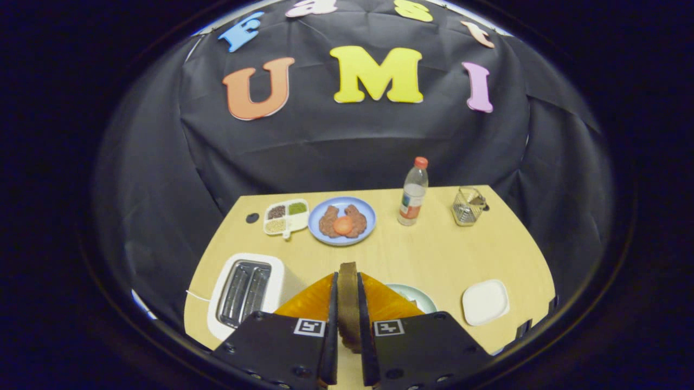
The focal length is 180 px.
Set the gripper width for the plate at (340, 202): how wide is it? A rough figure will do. 203mm
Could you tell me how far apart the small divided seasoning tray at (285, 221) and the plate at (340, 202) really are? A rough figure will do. 198mm
